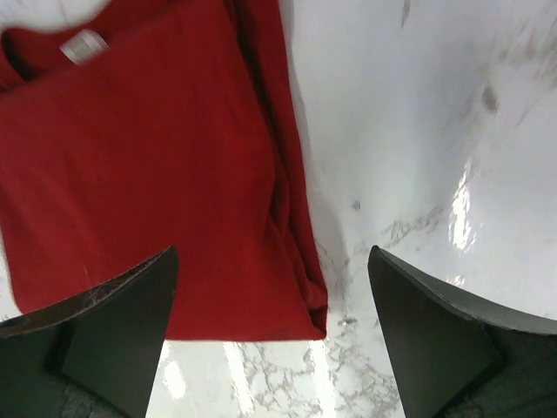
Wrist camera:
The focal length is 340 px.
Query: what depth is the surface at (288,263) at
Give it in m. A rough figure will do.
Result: About 0.18m
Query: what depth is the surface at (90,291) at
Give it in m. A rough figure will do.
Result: About 0.10m
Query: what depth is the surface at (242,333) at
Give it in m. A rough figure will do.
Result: About 0.20m
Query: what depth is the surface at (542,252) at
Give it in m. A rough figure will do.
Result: About 0.17m
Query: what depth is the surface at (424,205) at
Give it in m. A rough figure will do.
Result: About 0.18m
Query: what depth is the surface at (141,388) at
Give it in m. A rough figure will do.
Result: About 0.11m
